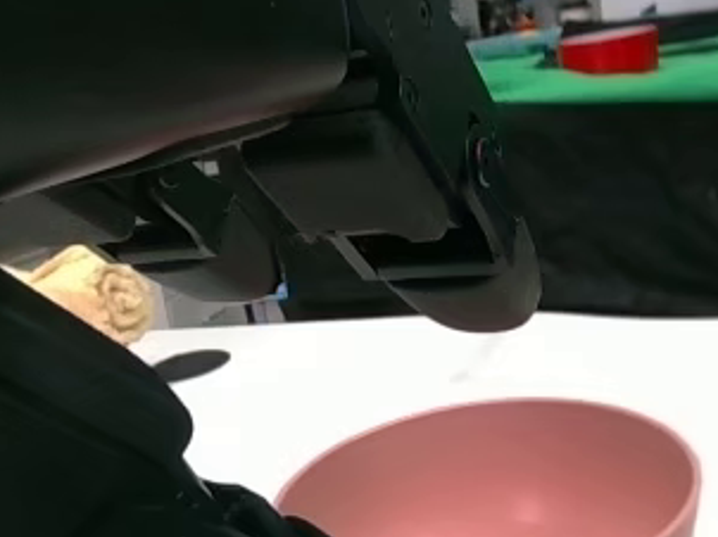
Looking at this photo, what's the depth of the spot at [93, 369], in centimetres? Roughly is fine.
Approximately 10 cm.
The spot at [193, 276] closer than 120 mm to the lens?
no
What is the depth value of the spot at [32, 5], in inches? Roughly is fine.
Depth: 3 in.
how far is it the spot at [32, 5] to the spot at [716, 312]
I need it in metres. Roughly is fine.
Looks like 0.85 m.
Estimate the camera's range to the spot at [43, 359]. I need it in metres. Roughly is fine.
Roughly 0.09 m from the viewpoint.
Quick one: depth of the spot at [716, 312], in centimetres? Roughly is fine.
The depth is 85 cm.
